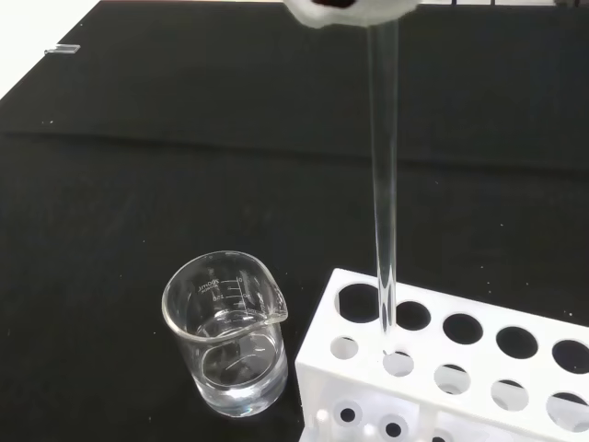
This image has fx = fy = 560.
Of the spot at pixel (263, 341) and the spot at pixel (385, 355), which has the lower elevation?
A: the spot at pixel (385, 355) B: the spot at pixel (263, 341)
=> B: the spot at pixel (263, 341)
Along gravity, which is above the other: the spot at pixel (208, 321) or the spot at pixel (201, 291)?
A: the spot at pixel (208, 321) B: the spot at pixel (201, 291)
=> B: the spot at pixel (201, 291)
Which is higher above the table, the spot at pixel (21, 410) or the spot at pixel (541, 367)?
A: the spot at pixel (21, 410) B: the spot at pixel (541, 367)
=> B: the spot at pixel (541, 367)
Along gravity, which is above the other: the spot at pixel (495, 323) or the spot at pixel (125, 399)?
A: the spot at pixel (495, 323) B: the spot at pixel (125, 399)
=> A: the spot at pixel (495, 323)
